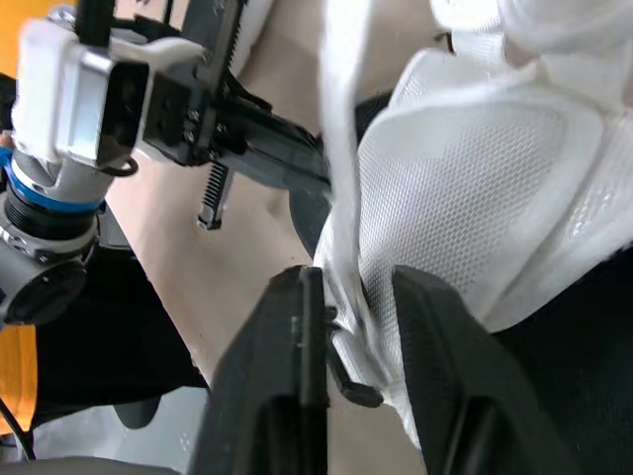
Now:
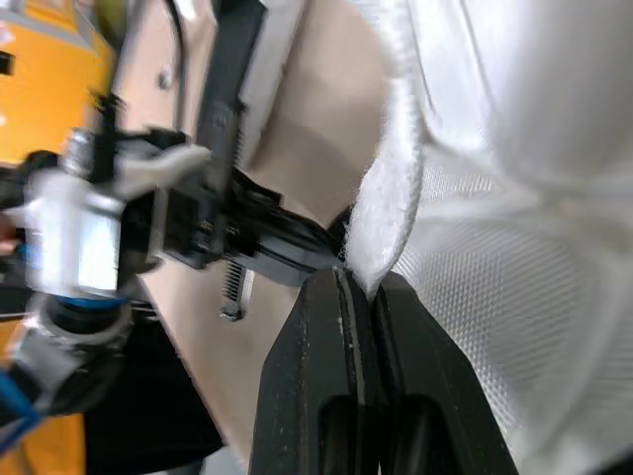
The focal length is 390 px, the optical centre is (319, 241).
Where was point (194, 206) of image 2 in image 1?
[185, 93]
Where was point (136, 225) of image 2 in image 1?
[123, 94]
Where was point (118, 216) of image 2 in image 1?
[106, 75]
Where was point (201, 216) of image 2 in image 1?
[191, 104]
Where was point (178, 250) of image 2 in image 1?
[162, 140]
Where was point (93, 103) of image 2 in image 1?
out of view
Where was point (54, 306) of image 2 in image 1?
[14, 204]
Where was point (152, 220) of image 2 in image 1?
[138, 97]
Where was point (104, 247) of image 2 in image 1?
[88, 106]
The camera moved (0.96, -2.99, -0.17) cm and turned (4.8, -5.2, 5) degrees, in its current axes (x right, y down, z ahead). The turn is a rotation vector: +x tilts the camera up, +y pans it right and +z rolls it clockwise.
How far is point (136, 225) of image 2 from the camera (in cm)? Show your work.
In image 1: (123, 94)
Lens distortion: small
Without the rotation = (123, 94) rotated by (-4.8, 5.2, -5) degrees = (160, 150)
Shift in y = 150 - 225 = -75 px
Pixels from centre = 150 - 241 = -91 px
Depth = (focal length × move down - pixels from centre × move ahead) / shift = (390 × (-2.99) - (-91) × (-0.17)) / (-75) = (-1166.1 - 15.47) / (-75) = -1181.57 / (-75) = 15.8 cm
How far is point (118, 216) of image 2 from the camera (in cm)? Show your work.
In image 1: (106, 75)
Lens distortion: small
Without the rotation = (106, 75) rotated by (-4.8, 5.2, -5) degrees = (144, 135)
Shift in y = 135 - 216 = -81 px
Pixels from centre = 135 - 241 = -106 px
Depth = (focal length × move down - pixels from centre × move ahead) / shift = (390 × (-2.99) - (-106) × (-0.17)) / (-81) = (-1166.1 - 18.02) / (-81) = -1184.12 / (-81) = 14.6 cm
